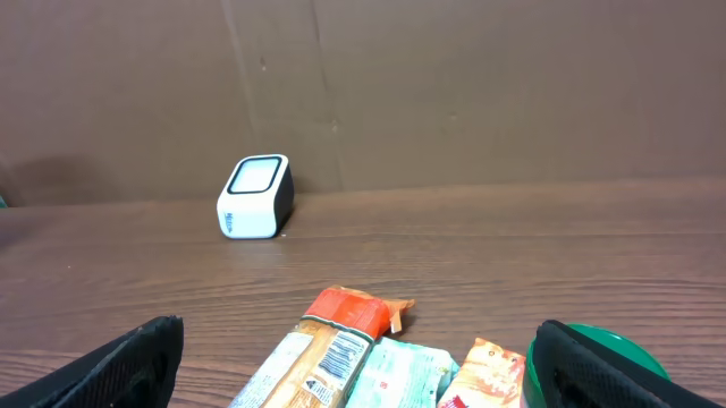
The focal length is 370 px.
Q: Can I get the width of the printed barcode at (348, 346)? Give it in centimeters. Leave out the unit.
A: 2.4
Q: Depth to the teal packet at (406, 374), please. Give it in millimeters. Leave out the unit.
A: 269
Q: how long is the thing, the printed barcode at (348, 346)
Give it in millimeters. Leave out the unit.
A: 36
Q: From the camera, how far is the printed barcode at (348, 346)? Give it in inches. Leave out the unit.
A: 11.4
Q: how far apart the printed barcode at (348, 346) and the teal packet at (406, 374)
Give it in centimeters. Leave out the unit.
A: 4.9
